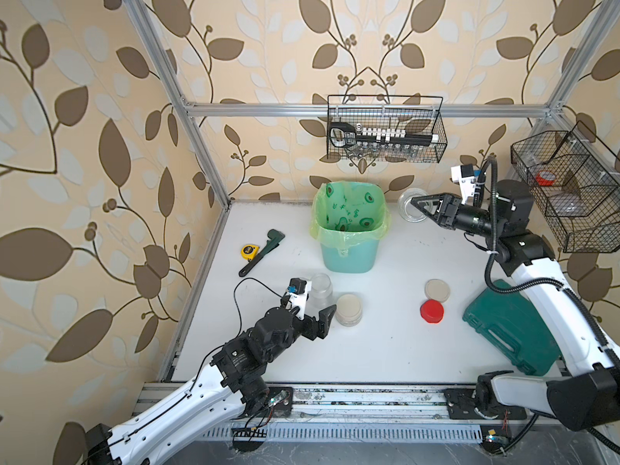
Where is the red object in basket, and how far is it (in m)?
(546, 178), 0.817 m
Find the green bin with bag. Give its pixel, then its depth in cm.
(350, 219), 104.3 cm
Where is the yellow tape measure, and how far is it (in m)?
(248, 251), 1.035 m
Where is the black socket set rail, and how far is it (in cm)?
(342, 134), 85.4 cm
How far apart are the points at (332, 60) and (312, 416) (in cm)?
97.9
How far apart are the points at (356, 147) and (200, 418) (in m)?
0.787
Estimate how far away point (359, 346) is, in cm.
85.4
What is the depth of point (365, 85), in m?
0.886
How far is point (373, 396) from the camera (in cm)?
76.8
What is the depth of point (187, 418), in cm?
49.9
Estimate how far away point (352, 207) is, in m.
0.997
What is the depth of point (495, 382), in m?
0.638
